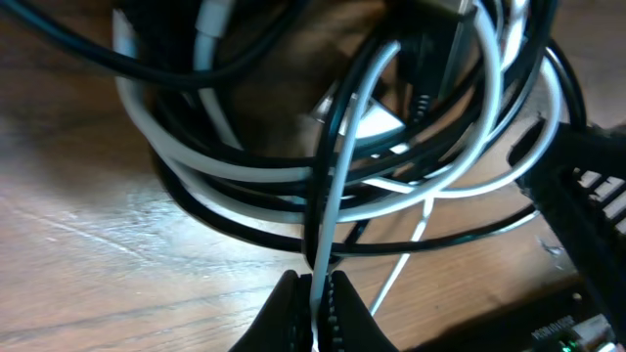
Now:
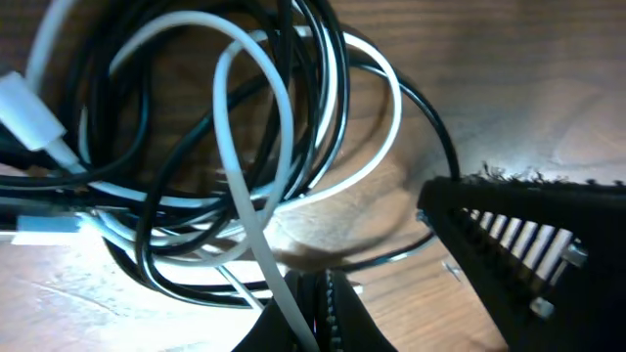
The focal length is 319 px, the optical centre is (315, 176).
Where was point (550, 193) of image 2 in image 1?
moved
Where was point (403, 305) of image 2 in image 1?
[445, 262]
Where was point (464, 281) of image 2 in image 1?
[507, 242]
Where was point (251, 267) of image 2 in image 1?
hidden
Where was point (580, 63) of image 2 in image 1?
out of view
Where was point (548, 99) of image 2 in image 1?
out of view
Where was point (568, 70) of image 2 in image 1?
out of view
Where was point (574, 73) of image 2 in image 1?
out of view
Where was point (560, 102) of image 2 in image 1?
out of view
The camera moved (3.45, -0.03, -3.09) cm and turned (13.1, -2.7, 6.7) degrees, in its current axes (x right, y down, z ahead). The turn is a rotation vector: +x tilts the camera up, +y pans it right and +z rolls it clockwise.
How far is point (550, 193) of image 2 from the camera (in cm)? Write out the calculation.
Match in image 1: it moved, so can't triangulate
Depth ≈ 9.8 cm
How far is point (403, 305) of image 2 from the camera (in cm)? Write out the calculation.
Match in image 1: (445, 262)
Lens distortion: small
Without the rotation = (445, 262) rotated by (-13.1, 2.7, -6.7) degrees = (491, 331)
Disparity in x = 491 − 403 = 88 px
Pixels from centre = 491 − 315 = 176 px
Depth = (focal length × move right − pixels from centre × move ahead) / disparity = (319 × 3.45 − 176 × (-3.09)) / 88 = (1100.55 − (-543.84)) / 88 = 1644.39 / 88 = 18.7 cm
